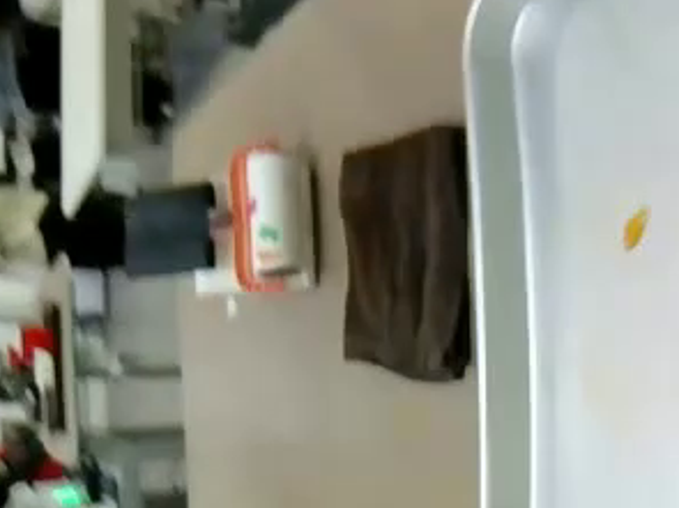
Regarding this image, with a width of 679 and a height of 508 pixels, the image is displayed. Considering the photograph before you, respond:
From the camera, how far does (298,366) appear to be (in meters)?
0.795

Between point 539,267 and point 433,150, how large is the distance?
0.127 metres

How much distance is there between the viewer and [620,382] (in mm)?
410

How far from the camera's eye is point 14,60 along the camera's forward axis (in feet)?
13.387

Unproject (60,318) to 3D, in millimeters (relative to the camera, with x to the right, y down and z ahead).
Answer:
(-811, 182, 2361)

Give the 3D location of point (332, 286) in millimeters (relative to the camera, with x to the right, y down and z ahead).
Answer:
(-6, 27, 726)

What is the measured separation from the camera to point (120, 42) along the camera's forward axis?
2024mm

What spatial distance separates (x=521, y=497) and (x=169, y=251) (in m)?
0.432

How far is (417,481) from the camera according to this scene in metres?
0.589

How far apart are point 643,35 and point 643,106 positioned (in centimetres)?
3.6

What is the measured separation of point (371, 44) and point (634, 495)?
0.406m

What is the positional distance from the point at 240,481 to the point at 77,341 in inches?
63.16

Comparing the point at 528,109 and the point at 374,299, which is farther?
the point at 374,299

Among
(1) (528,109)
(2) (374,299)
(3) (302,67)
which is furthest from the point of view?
(3) (302,67)

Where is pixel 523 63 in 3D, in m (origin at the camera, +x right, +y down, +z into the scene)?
(0.110, -0.113, 0.483)

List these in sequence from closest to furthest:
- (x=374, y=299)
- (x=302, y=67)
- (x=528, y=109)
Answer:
(x=528, y=109) < (x=374, y=299) < (x=302, y=67)

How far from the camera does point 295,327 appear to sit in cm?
79.5

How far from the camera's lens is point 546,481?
0.451 m

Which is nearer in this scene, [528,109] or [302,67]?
[528,109]

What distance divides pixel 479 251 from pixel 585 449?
0.126 meters

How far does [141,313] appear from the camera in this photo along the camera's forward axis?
328.3 cm

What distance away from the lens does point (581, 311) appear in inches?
17.23
